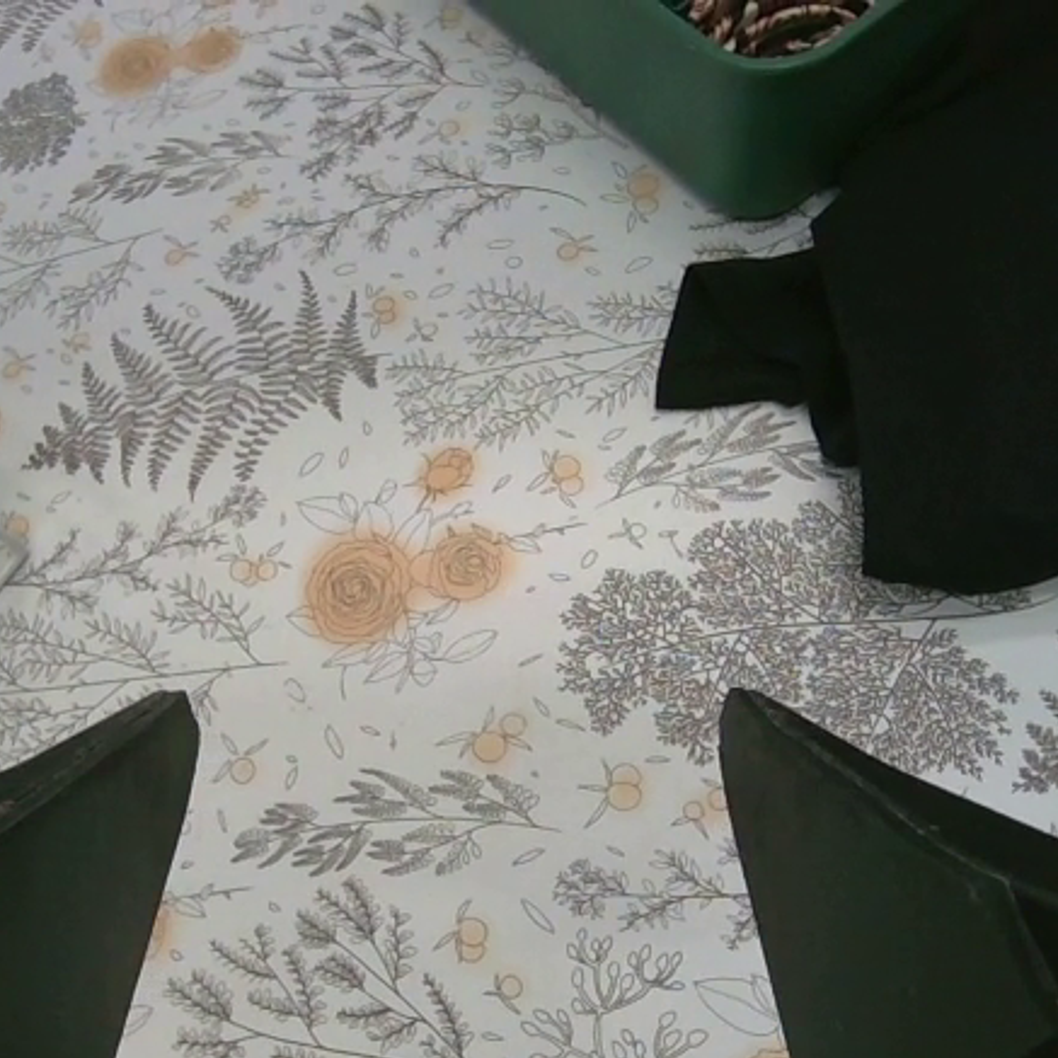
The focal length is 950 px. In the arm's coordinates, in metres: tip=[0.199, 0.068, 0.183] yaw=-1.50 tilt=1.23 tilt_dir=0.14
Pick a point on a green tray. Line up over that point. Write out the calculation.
Green tray: at (756, 134)
Where the gripper would land: (568, 832)
Offset right in the picture ≈ 0.078 m
Offset up in the picture ≈ 0.226 m
Picture right, in the arm's axes = (cos(yaw), sin(yaw)) = (cos(-1.50), sin(-1.50)) = (0.071, -0.997)
Picture up, in the arm's axes = (-sin(yaw), cos(yaw)) = (0.997, 0.071)
Move = offset right · picture right + offset up · picture up = 0.078 · (0.071, -0.997) + 0.226 · (0.997, 0.071) = (0.231, -0.062) m
New position = tip + move = (0.199, 0.068) + (0.231, -0.062) = (0.430, 0.006) m
Length of the move = √(0.231² + (-0.062)²) = 0.239 m
Lined up to begin with (within 0.02 m)? 0.239 ≥ 0.02, so no
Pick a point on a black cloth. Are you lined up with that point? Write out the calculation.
Black cloth: at (1003, 328)
Where the gripper would land: (568, 832)
Offset right in the picture ≈ 0.143 m
Offset up in the picture ≈ 0.141 m
Picture right, in the arm's axes = (cos(yaw), sin(yaw)) = (cos(-1.50), sin(-1.50)) = (0.071, -0.997)
Picture up, in the arm's axes = (-sin(yaw), cos(yaw)) = (0.997, 0.071)
Move = offset right · picture right + offset up · picture up = 0.143 · (0.071, -0.997) + 0.141 · (0.997, 0.071) = (0.151, -0.133) m
New position = tip + move = (0.199, 0.068) + (0.151, -0.133) = (0.350, -0.065) m
Length of the move = √(0.151² + (-0.133)²) = 0.201 m
Lined up (within 0.02 m)? 0.201 ≥ 0.02, so no
